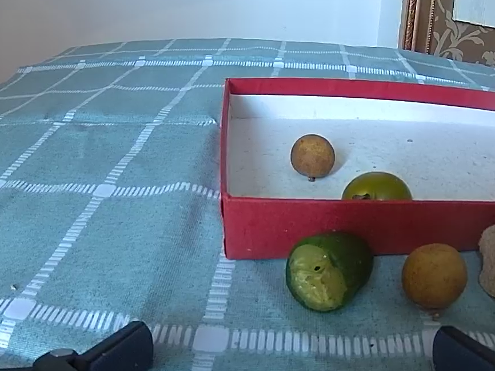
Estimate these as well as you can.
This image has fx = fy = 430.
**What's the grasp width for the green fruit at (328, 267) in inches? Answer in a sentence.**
Measured across, the green fruit at (328, 267) comes to 1.4 inches.

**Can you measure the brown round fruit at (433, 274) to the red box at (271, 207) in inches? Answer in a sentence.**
The distance separating the brown round fruit at (433, 274) and the red box at (271, 207) is roughly 2.9 inches.

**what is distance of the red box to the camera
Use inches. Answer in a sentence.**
The camera is separated from the red box by 7.0 inches.

